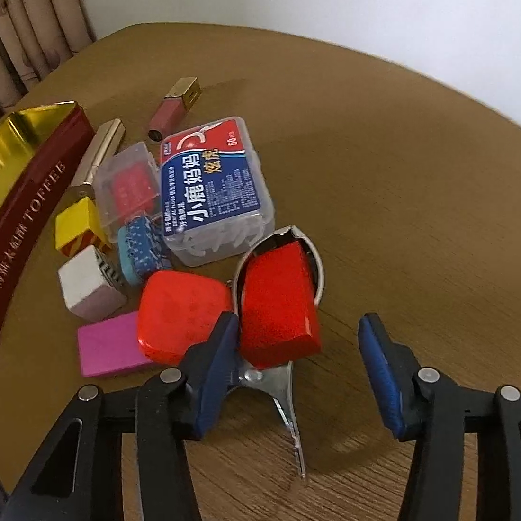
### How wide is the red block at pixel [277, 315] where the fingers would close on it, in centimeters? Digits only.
3.2

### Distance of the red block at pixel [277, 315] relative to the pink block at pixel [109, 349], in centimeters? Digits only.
10.0

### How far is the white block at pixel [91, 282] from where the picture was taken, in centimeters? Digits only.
12.7

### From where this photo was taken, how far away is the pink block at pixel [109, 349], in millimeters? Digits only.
126

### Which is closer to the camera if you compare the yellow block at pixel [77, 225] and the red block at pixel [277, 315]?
red block

